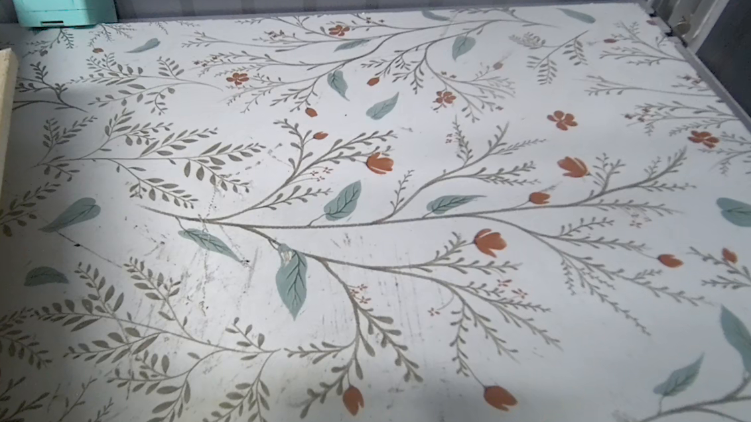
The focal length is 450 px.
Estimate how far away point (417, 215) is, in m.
0.231
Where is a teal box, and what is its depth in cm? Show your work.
Position in the image: (52, 3)
Opposite edges: (14, 5), (113, 2)
Apparent span = sqrt((113 - 14)^2 + (5 - 2)^2) = 99 px
Physical span ≈ 8.0 cm
Distance from the camera = focal length * physical span / apparent span = 450 * 8.0 / 99 = 36.4 cm
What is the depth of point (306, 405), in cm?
17.6
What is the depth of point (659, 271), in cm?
20.4
